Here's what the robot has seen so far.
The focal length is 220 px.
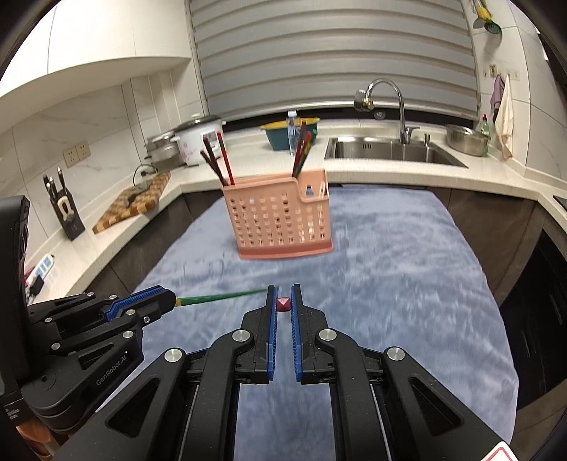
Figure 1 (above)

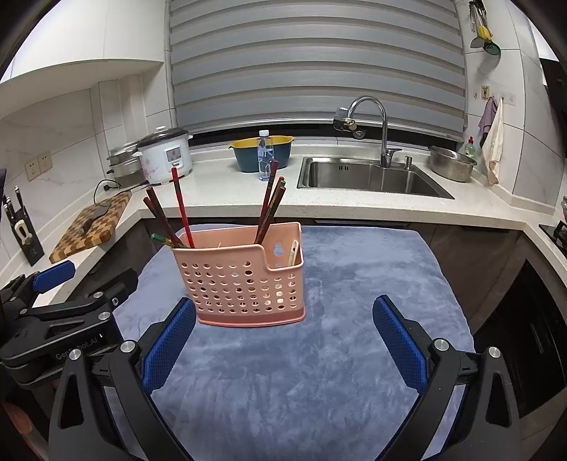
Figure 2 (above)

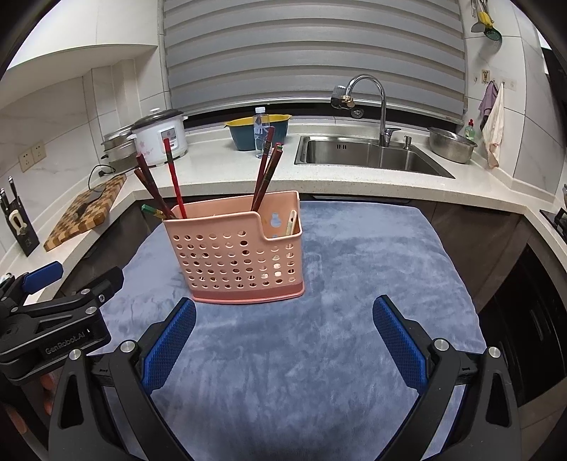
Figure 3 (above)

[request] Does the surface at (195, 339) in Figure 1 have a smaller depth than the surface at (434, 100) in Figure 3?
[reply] Yes.
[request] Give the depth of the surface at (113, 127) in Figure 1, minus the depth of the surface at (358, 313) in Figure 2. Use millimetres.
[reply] 544 mm.
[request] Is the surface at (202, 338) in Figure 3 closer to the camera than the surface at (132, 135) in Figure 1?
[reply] Yes.
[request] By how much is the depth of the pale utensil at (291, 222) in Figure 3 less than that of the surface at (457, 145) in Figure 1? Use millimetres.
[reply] 438 mm.
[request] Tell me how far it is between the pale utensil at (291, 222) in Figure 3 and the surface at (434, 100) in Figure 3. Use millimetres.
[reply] Around 1182 mm.
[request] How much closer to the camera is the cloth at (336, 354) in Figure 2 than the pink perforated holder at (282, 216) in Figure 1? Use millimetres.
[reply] 100 mm.
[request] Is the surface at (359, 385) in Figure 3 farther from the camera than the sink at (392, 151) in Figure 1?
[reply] No.
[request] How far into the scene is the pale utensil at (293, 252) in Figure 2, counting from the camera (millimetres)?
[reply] Around 339 mm.
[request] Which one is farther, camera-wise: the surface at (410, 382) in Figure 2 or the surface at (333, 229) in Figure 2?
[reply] The surface at (333, 229) in Figure 2.
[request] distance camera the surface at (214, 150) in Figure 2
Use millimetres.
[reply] Around 1103 mm.
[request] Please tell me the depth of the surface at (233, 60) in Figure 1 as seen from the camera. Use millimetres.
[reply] Around 954 mm.
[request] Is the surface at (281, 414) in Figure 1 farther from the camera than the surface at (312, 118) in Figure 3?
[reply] No.
